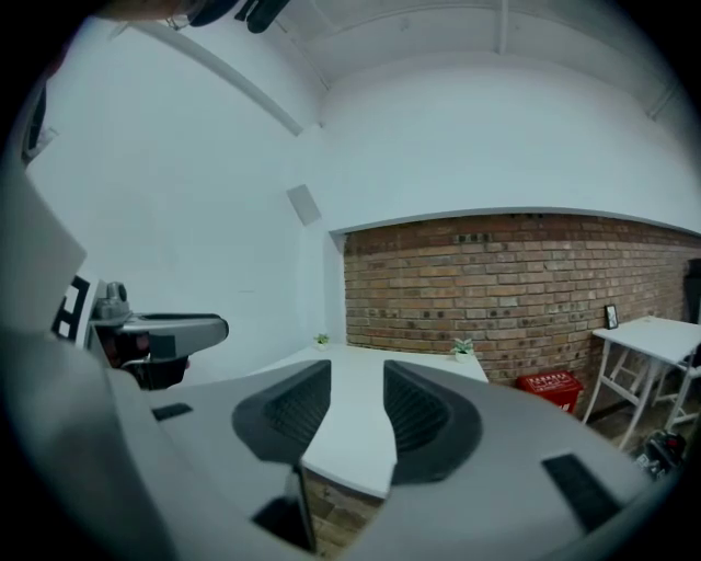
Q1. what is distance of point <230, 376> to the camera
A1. roughly 0.51m

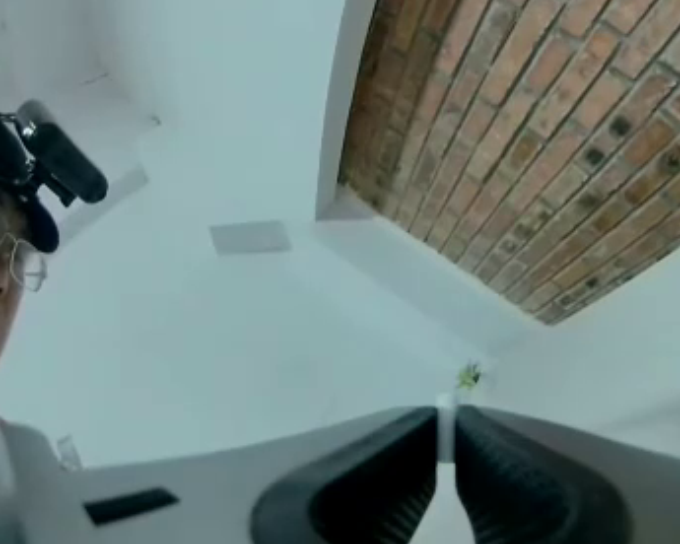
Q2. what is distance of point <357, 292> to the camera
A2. roughly 0.92m

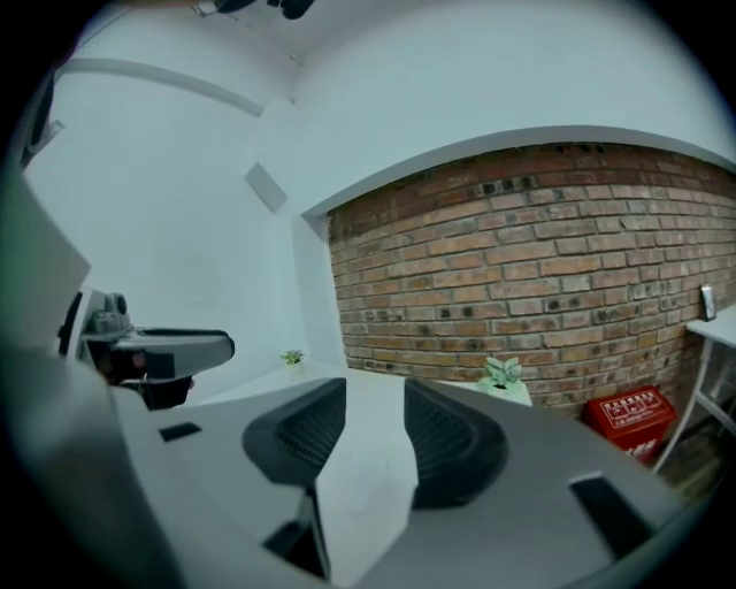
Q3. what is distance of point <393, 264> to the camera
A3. roughly 0.68m

